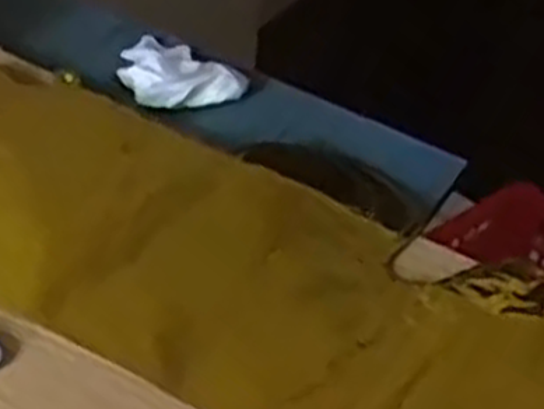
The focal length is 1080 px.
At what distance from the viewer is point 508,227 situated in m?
1.014

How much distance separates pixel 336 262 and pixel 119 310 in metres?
0.111

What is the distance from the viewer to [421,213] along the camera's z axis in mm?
631

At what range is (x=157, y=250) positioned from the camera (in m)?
0.556

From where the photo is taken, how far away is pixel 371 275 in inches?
21.80

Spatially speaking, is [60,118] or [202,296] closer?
[202,296]

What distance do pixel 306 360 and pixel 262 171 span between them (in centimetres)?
14.7

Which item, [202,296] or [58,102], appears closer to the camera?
[202,296]

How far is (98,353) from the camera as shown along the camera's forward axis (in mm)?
516

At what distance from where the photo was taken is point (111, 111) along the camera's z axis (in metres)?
0.629

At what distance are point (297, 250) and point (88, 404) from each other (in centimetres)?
13.2

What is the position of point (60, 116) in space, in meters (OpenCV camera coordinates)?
(-0.119, -0.049, 0.622)

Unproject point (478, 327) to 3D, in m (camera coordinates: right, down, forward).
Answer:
(0.103, 0.061, 0.534)

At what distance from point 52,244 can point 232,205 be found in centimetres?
9.4

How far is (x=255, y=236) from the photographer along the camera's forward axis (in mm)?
554

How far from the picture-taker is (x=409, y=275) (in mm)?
560

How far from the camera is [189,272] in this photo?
542 millimetres

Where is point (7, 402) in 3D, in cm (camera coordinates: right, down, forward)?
(-11.7, 8.8, 49.2)

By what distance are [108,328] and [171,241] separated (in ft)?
0.187

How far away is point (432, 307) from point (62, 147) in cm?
22.2
